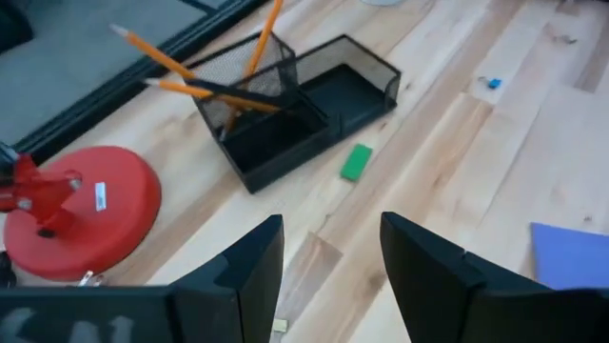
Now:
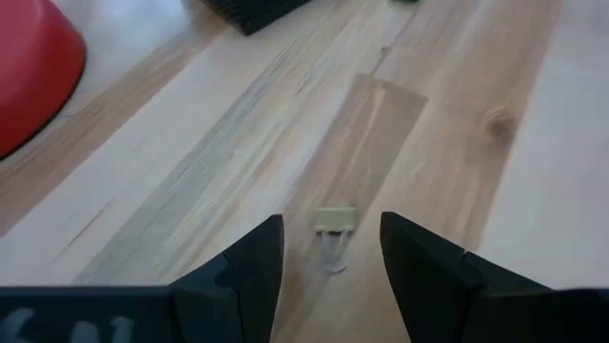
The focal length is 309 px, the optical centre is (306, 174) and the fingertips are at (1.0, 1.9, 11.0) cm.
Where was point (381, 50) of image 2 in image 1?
[325, 217]
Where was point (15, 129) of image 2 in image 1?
[127, 248]
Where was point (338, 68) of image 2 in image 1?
[300, 225]
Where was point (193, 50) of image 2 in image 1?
[220, 201]
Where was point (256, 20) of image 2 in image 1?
[257, 183]
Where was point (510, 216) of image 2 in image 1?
[363, 335]
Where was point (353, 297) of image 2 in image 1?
out of view
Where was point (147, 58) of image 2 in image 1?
[194, 203]
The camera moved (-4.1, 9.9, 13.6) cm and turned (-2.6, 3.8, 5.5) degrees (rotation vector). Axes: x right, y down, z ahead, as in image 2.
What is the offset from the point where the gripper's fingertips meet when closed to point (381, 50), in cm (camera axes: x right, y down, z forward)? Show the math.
Same point in image 1: (325, 217)
Lens distortion: small
Without the rotation = (325, 217) rotated by (2.6, -3.8, -5.5) degrees = (308, 202)
Shift in y = 202 - 50 = 152 px
Pixels from centre = 202 - 174 = 28 px
Depth = (focal length × move down - pixels from centre × move ahead) / shift = (309 × 9.9 - 28 × 13.6) / 152 = (3059.1 - 380.8) / 152 = 2678.3 / 152 = 17.6 cm
Right of the camera = (x - centre x) × depth / focal length = (381 - 306) × 17.6 / 309 = 4.3 cm
Down from the camera = (y - centre y) × depth / focal length = (50 - 174) × 17.6 / 309 = -7.1 cm
From the fingertips = (right, down, depth) - fingertips = (4.3, -7.1, 17.6) - (1.0, 1.9, 11.0) = (3.3, -9.0, 6.6) cm
If I closed now, would that point be between the fingertips? no
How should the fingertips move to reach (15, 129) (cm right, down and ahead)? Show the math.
Same point in image 1: (127, 248)
Lens distortion: small
Without the rotation = (127, 248) rotated by (2.6, -3.8, -5.5) degrees = (108, 254)
Shift in y = 254 - 129 = 125 px
Pixels from centre = 254 - 174 = 80 px
Depth = (focal length × move down - pixels from centre × move ahead) / shift = (309 × 9.9 - 80 × 13.6) / 125 = (3059.1 - 1088) / 125 = 1971.1 / 125 = 15.8 cm
Right of the camera ≈ -15.1 cm
Down from the camera ≈ -2.3 cm
From the fingertips = (right, down, depth) - fingertips = (-15.1, -2.3, 15.8) - (1.0, 1.9, 11.0) = (-16.1, -4.2, 4.8) cm
If I closed now, would that point be between the fingertips? no
